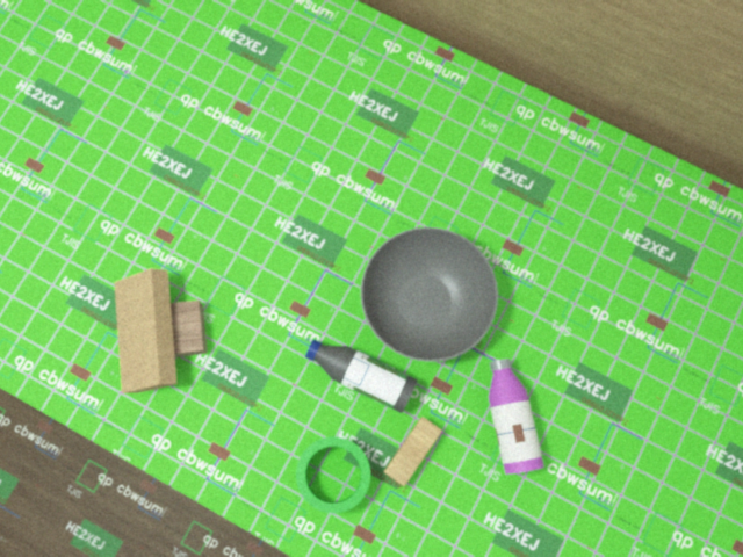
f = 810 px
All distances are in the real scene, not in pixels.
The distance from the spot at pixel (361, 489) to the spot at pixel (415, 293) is 29 cm.
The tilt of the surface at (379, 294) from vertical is 43 degrees.
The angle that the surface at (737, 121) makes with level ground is 90 degrees.
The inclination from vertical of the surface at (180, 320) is 90 degrees.
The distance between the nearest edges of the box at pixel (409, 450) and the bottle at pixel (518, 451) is 7 cm.
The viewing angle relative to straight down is 13 degrees.
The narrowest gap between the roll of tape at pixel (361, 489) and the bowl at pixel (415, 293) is 14 cm.
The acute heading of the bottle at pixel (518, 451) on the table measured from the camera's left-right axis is 79 degrees.
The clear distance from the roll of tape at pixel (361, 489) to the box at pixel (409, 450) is 2 cm.
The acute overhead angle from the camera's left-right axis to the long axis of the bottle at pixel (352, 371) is 26 degrees.
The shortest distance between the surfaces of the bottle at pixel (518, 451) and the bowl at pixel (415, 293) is 4 cm.
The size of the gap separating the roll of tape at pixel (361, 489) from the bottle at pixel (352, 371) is 7 cm.
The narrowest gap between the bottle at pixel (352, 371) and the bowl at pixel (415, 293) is 3 cm.
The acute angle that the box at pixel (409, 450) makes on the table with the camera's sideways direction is 55 degrees.
